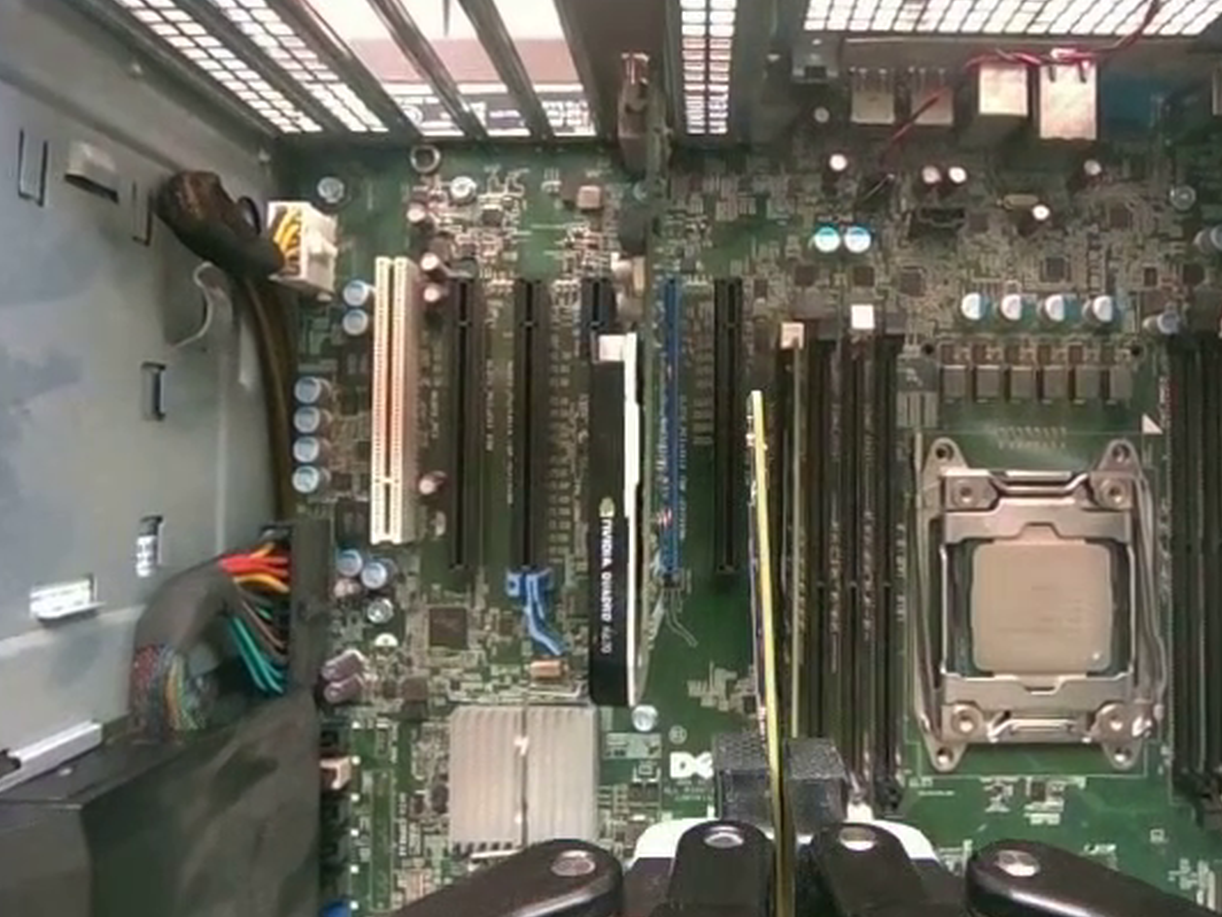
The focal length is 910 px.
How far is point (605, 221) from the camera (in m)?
0.288
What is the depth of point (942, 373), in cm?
28.2
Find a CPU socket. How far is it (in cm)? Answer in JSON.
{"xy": [1032, 610], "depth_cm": 27.8}
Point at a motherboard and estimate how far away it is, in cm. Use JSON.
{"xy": [972, 329], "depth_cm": 28.7}
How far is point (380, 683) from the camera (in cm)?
28.2
